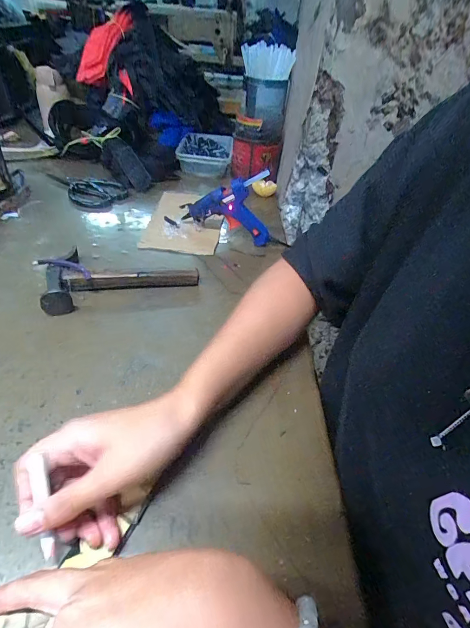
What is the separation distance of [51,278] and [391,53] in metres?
0.509

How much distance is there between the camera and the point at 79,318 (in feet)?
1.339

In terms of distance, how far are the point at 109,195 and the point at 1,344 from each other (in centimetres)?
37.2

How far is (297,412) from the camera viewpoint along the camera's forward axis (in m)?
0.336

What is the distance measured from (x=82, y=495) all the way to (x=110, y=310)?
0.250 m

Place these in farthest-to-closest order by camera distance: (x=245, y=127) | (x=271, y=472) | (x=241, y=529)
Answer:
(x=245, y=127) > (x=271, y=472) > (x=241, y=529)

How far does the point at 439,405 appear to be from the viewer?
254 millimetres

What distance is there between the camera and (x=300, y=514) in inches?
10.61

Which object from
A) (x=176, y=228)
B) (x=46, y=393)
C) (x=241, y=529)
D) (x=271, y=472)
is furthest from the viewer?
(x=176, y=228)

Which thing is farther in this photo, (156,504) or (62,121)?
(62,121)

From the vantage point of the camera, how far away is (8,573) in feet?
0.732

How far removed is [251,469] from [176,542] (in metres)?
0.080

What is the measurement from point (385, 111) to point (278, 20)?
4.702 ft

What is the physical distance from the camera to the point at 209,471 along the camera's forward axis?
0.943ft

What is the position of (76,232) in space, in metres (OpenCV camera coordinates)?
(-0.248, -0.128, 0.538)

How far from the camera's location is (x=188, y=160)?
2.411 feet

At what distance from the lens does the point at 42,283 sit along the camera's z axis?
43.7 centimetres

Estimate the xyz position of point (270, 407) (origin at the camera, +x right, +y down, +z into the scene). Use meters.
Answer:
(0.036, 0.092, 0.339)

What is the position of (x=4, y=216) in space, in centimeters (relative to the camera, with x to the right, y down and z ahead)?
(-37.2, -15.7, 55.5)

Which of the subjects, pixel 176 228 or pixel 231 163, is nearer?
pixel 176 228

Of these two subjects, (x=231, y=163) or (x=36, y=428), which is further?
(x=231, y=163)

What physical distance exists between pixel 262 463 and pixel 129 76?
90.9 centimetres

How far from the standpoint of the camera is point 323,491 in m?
0.285
